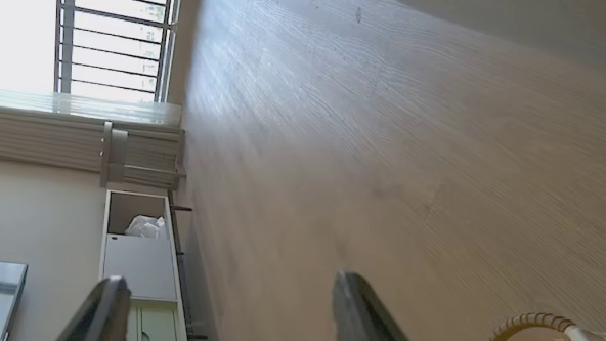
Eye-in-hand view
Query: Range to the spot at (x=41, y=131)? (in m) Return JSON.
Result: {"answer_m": 3.160}
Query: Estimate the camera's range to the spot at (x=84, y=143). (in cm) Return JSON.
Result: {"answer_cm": 327.5}
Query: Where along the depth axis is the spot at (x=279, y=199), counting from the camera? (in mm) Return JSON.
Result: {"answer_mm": 1453}
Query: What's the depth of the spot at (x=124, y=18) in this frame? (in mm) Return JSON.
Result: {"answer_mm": 3292}
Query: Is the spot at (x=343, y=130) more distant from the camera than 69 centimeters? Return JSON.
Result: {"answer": true}
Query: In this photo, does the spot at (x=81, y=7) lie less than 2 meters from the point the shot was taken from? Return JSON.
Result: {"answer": false}
